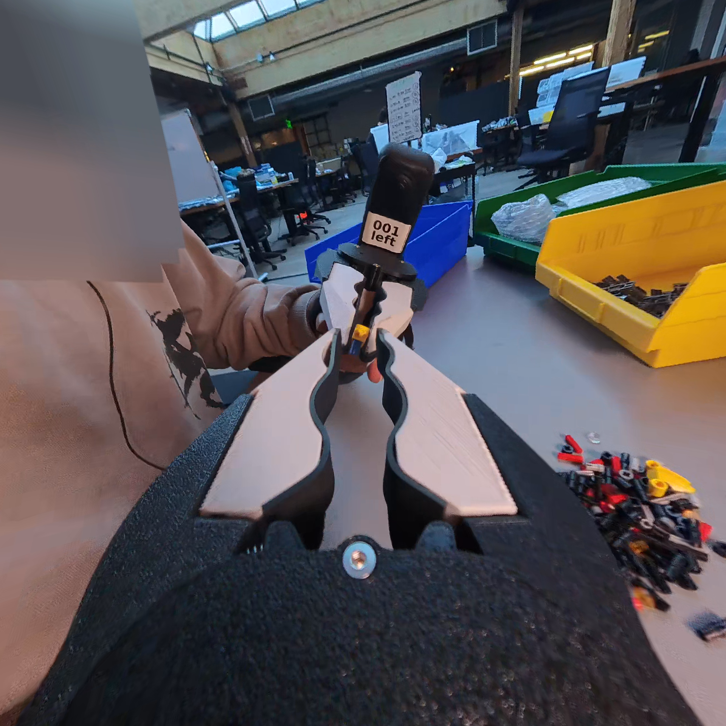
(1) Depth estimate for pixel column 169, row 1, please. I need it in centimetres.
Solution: I'd say 401 cm.
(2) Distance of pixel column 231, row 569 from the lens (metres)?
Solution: Pixel column 231, row 569 sits about 0.05 m away.
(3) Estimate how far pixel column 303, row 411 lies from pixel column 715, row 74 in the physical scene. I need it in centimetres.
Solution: It's about 378 cm.
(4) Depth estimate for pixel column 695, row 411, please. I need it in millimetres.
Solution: 241 mm or so.
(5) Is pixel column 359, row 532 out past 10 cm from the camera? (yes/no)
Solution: Yes
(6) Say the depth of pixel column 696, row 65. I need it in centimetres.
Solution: Maybe 201 cm.
